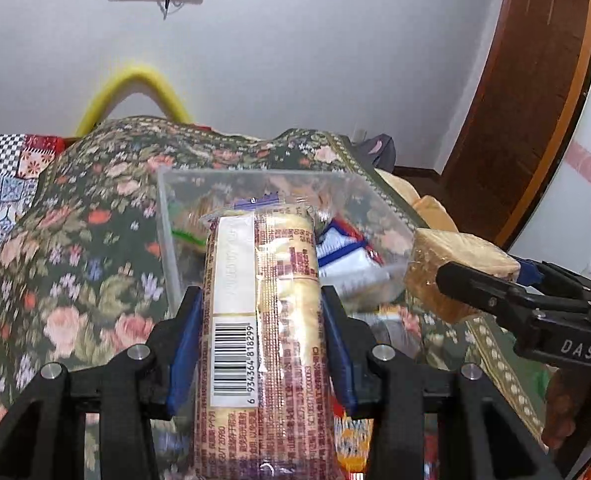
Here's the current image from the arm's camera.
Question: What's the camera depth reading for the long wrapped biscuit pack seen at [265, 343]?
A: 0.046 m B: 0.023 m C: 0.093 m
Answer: C

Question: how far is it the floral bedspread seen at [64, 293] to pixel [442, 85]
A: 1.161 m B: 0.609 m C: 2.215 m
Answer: C

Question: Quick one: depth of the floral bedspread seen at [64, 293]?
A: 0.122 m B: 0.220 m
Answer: B

